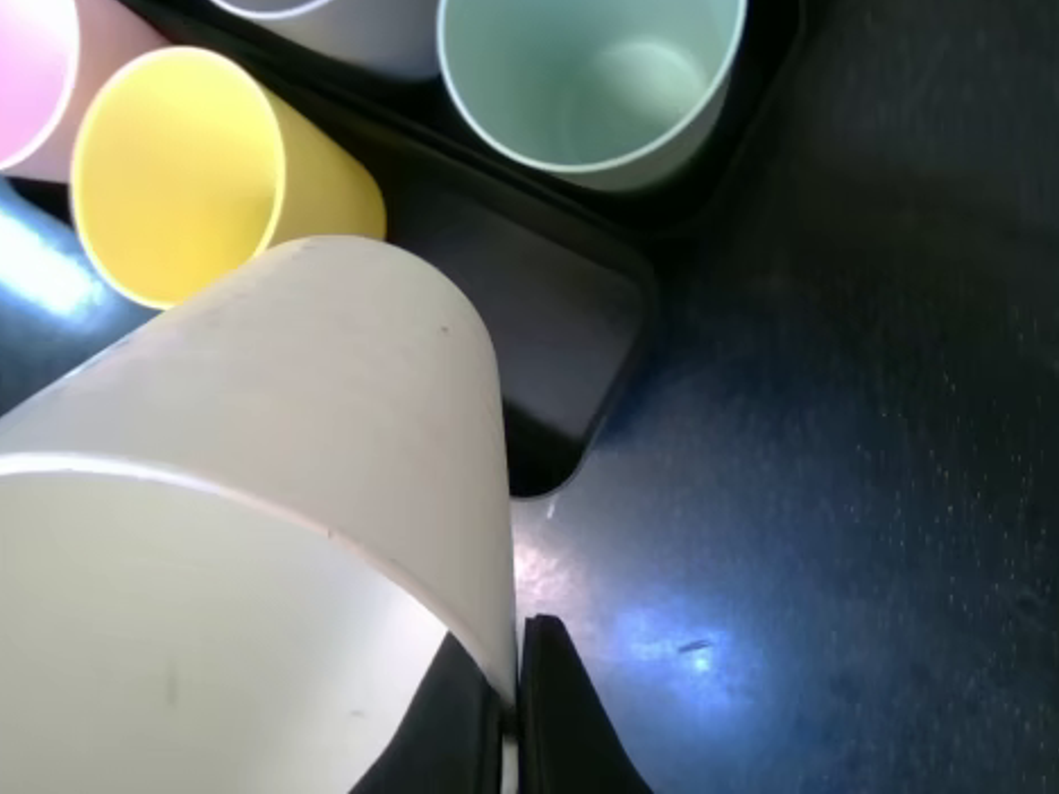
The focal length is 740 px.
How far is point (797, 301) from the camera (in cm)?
24.8
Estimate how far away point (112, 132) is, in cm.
22.9
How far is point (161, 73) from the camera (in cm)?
22.3
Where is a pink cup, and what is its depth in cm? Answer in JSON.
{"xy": [14, 46], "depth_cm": 26.2}
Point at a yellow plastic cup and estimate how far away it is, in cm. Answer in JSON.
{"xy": [216, 179], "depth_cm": 25.6}
